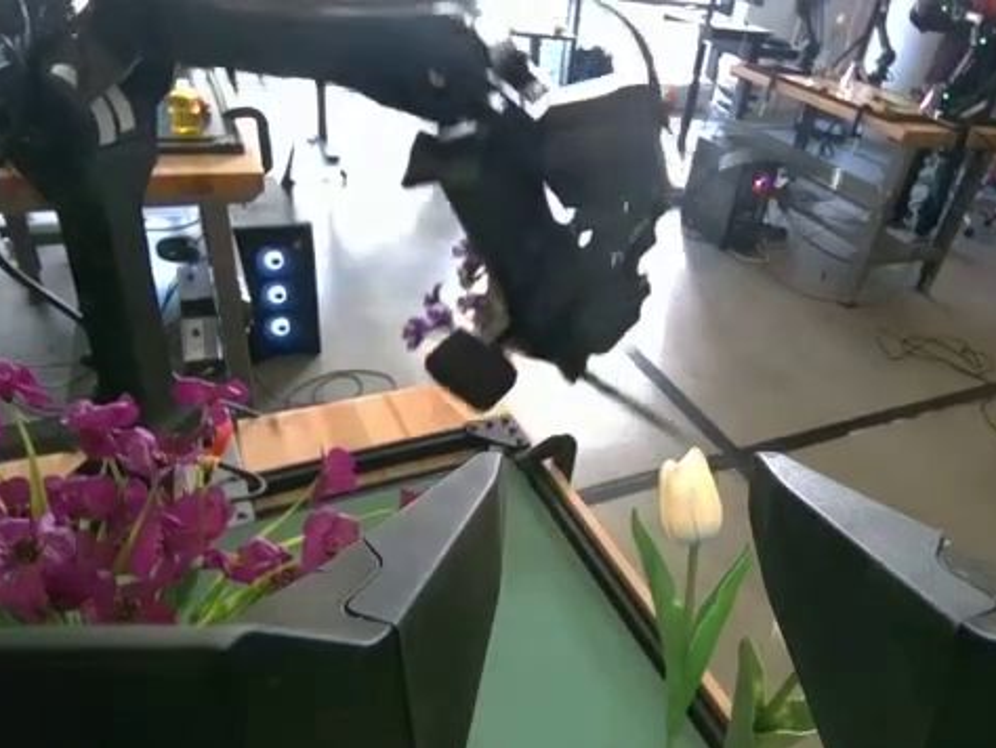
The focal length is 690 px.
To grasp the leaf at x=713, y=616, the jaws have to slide right.
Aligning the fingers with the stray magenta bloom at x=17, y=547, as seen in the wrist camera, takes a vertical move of 0.09 m down.
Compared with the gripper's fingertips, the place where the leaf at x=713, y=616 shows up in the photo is lower.
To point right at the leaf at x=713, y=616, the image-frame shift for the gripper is down.
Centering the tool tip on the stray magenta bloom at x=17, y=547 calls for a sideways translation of 0.21 m to the left.
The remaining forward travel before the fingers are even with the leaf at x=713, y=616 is 0.20 m.
